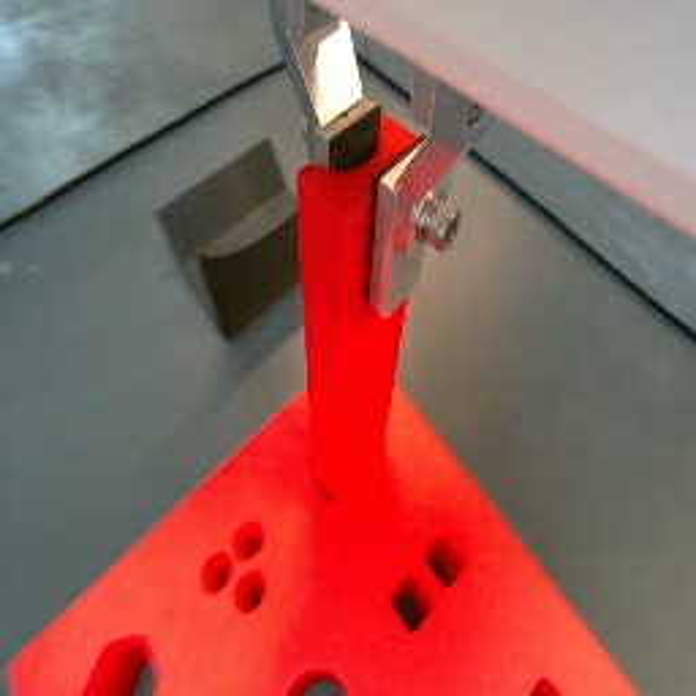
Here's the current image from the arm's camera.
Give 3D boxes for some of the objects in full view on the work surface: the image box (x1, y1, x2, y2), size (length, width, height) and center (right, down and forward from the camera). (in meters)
- dark gray curved block: [158, 141, 299, 337], [0.114, 0.109, 0.066], [-0.088, -0.082, 0.361] m

